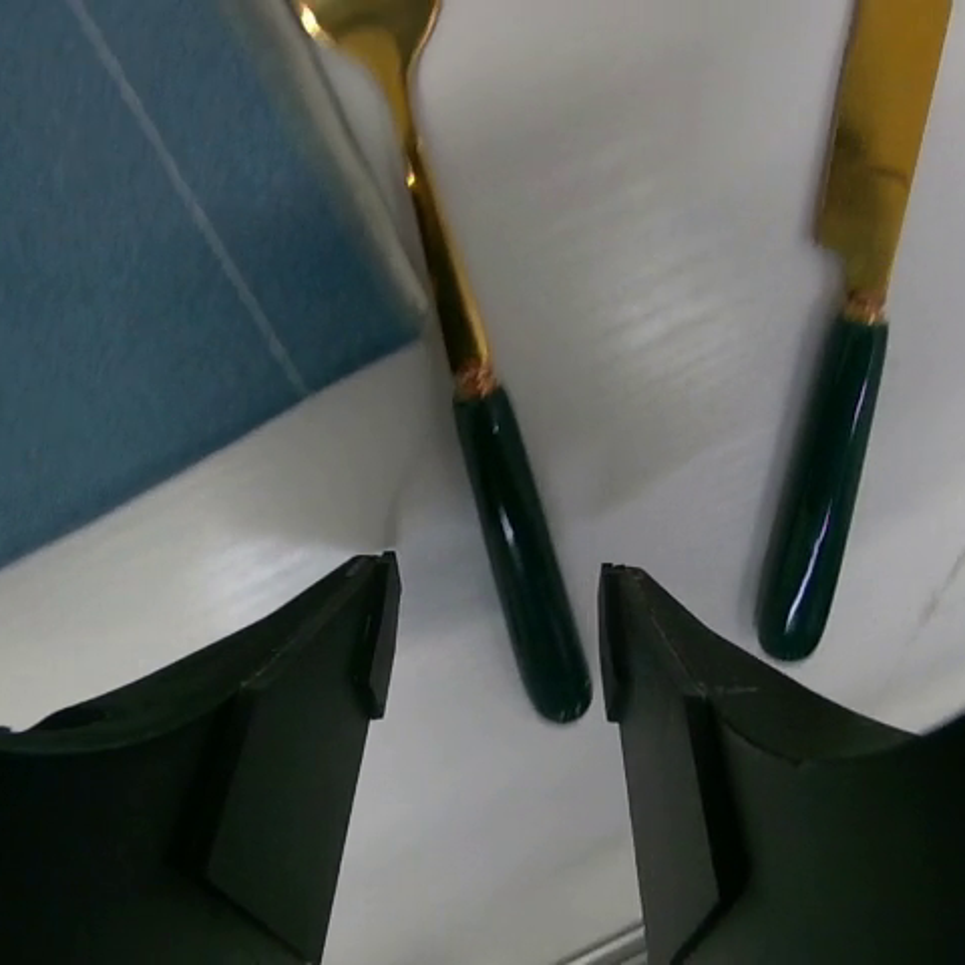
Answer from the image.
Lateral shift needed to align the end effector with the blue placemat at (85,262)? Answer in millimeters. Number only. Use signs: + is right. -58
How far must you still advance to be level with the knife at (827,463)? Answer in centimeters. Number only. 2.6
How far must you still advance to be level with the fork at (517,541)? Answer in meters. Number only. 0.009
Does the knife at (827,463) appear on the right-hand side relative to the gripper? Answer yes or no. yes
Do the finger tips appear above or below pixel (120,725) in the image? above
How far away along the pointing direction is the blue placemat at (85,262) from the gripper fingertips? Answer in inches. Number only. 0.6
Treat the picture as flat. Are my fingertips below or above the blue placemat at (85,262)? below
